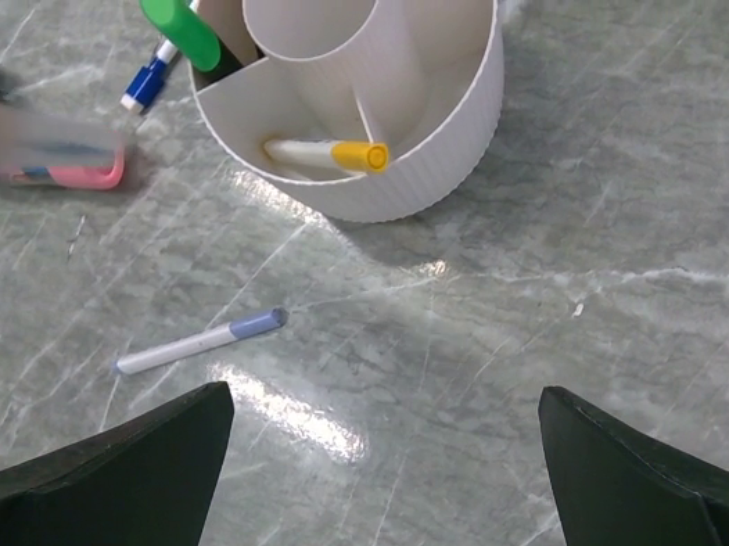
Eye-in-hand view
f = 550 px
**Question:** How far is the blue cap at column 146, row 86 beyond where the jaws currently end, along the gripper axis (centimeters)? A rough figure will do.
**Answer:** approx. 28 cm

**Question:** Quick check: fingertips to the green highlighter, along the approach axis, how far (centimeters)? A rough figure will do.
**Answer:** approx. 16 cm

**Question:** Is the green highlighter to the gripper's left or to its right?
**Answer:** left

**Question:** how far left or right do the fingers have to go to be in line with the blue cap at column 146, row 86
(Unit: centimeters) A rough figure will do.
**Answer:** left by 17 cm

